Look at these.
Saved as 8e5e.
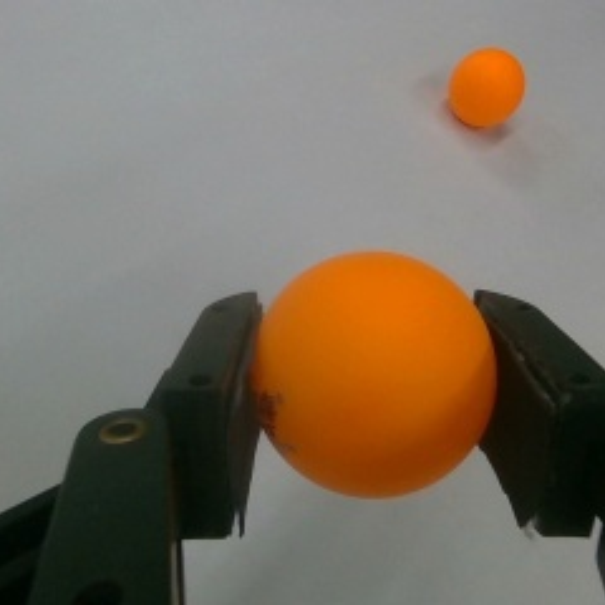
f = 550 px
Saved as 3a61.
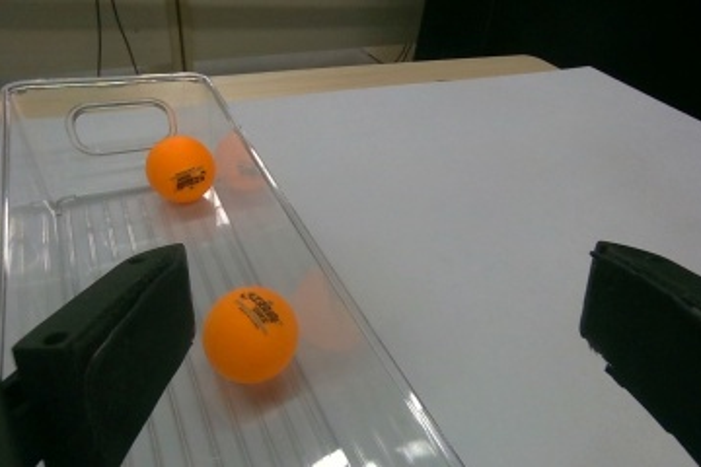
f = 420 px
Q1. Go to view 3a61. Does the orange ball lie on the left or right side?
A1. Left.

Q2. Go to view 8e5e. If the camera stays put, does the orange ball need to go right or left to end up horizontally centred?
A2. Left.

